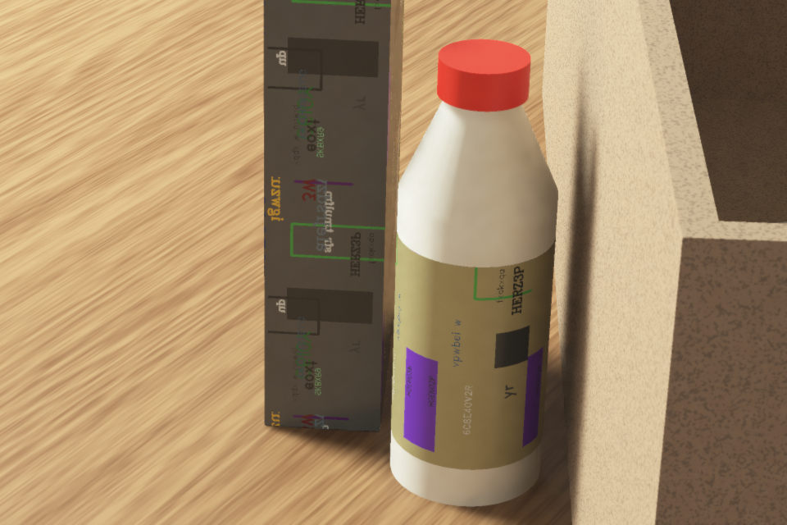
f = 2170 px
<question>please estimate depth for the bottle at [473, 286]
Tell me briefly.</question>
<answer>Somewhere near 70.8 cm.</answer>
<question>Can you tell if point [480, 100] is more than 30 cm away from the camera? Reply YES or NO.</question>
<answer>YES</answer>
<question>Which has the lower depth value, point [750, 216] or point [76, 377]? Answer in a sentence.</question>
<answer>Point [76, 377] is closer to the camera.</answer>
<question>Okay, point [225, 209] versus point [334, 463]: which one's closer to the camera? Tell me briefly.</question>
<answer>Point [334, 463], I think.</answer>
